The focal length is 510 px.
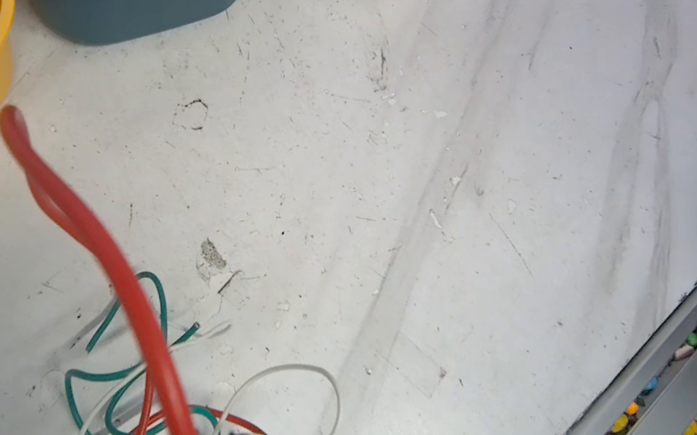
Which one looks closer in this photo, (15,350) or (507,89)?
(15,350)

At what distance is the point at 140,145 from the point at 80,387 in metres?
0.129

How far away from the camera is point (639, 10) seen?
0.502m

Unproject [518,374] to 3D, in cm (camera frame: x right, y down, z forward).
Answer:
(9.2, 8.4, 33.8)

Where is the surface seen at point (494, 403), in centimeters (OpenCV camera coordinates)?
(7.6, 9.7, 32.6)

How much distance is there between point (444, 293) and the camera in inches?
13.18

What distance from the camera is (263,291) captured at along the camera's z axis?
288 mm

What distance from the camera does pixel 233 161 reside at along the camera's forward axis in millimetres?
304

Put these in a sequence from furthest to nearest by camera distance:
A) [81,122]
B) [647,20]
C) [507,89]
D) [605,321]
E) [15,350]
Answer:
[647,20] > [507,89] > [605,321] > [81,122] > [15,350]

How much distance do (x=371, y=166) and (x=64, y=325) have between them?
20.5 centimetres

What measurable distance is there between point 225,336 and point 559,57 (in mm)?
335

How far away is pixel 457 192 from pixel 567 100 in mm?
132

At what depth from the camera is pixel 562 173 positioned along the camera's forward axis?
40.4 centimetres

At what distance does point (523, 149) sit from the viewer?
1.305 feet

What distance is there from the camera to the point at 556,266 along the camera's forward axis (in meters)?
0.375

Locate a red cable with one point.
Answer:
[90,236]

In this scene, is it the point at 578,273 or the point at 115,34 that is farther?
the point at 578,273

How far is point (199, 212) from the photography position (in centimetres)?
28.5
